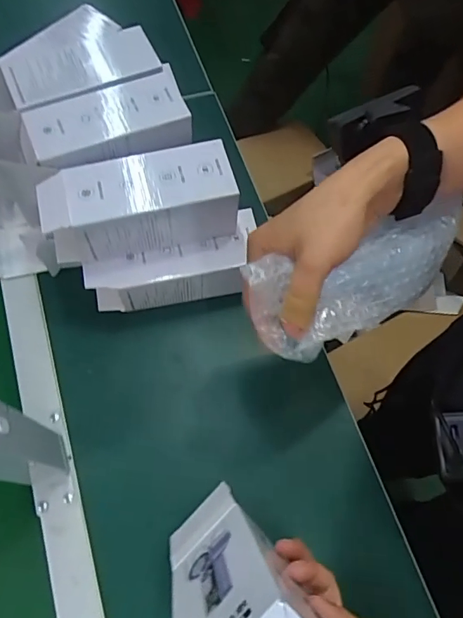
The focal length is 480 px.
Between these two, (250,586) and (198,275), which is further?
(198,275)

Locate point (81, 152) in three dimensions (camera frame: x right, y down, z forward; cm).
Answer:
(-14.4, -15.1, 46.1)

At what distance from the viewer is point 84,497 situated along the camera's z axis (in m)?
0.484

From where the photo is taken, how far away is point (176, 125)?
0.488 metres

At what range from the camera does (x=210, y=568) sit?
326mm

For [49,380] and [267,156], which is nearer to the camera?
[49,380]

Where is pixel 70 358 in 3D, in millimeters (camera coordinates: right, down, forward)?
(-182, 56, 539)

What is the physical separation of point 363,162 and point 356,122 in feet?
0.150

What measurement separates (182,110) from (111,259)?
0.170 meters

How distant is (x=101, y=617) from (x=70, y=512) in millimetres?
97

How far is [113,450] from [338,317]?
0.989ft

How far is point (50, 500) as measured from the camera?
0.477 m

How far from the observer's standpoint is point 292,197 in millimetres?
1108

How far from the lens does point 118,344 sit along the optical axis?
1.803ft

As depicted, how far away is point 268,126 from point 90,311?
74.5cm

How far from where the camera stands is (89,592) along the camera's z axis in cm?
44.7

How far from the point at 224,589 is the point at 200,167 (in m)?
0.353

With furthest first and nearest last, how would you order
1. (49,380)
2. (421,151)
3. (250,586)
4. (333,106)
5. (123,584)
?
(333,106)
(49,380)
(123,584)
(421,151)
(250,586)

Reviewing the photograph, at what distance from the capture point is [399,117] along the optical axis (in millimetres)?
341

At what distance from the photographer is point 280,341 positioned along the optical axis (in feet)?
1.150

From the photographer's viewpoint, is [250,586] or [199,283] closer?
[250,586]

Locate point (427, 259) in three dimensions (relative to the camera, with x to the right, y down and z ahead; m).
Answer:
(0.150, -0.038, 0.366)

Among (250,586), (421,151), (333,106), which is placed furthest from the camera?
(333,106)
